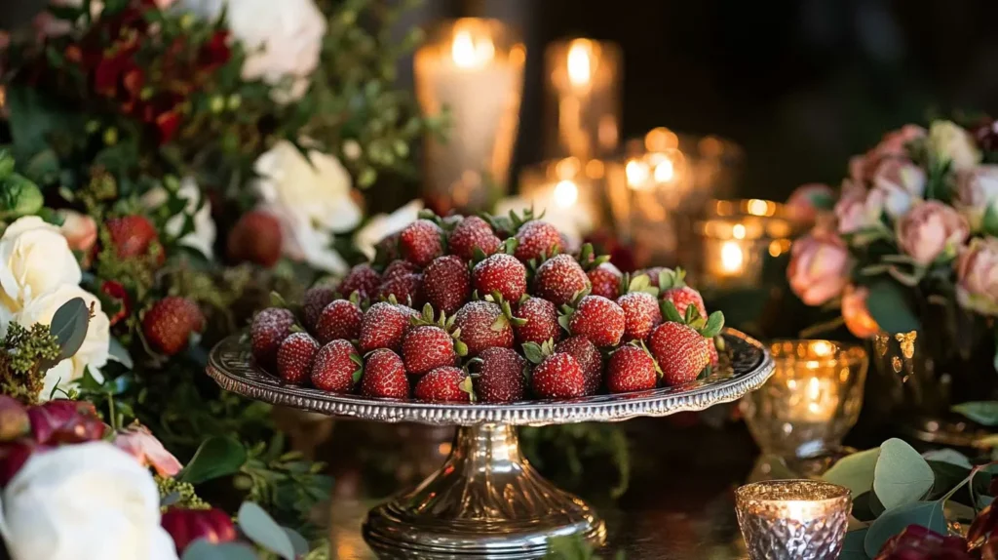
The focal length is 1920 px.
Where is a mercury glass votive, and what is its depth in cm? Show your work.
Pixel: (807, 397)
Edge pixels: (761, 448), (856, 344)
Apparent size = √((856 - 761)² + (448 - 344)²) = 141 px
True size ≈ 8.7 cm
Depth = focal length × true size / apparent size = 1920 × 8.7 / 141 = 118.5 cm
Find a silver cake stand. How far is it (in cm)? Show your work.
Pixel: (491, 458)
Edge pixels: (227, 389), (771, 374)
Apparent size = √((771 - 227)² + (389 - 374)²) = 544 px
True size ≈ 29.9 cm
Depth = focal length × true size / apparent size = 1920 × 29.9 / 544 = 105.5 cm
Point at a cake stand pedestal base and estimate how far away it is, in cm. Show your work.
Pixel: (481, 506)
Edge pixels: (365, 520), (587, 504)
Apparent size = √((587 - 365)² + (520 - 504)²) = 223 px
True size ≈ 12.4 cm
Depth = focal length × true size / apparent size = 1920 × 12.4 / 223 = 106.8 cm
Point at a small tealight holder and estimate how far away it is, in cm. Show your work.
Pixel: (792, 519)
Edge pixels: (738, 517), (847, 520)
Apparent size = √((847 - 738)² + (520 - 517)²) = 109 px
True size ≈ 5.5 cm
Depth = focal length × true size / apparent size = 1920 × 5.5 / 109 = 96.9 cm
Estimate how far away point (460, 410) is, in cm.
95.8
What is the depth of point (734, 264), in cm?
138.6
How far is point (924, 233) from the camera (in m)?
1.168
